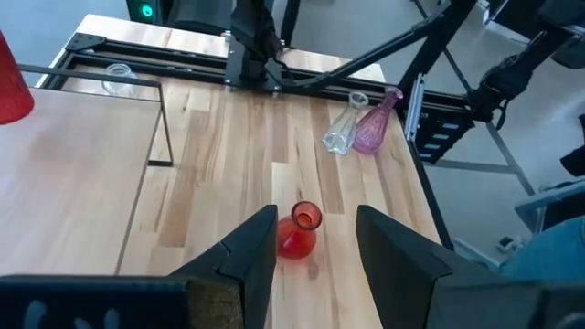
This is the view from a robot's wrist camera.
Operator: What lateral offset separates the ribbed red vase at (x=16, y=101) from the gripper's fingertips? Answer in m. A rough figure will do.
Robot: 0.30 left
Operator: If the end effector travels 0.08 m straight along where it's pointed, does it stop short of the ribbed red vase at (x=16, y=101)?
Robot: yes
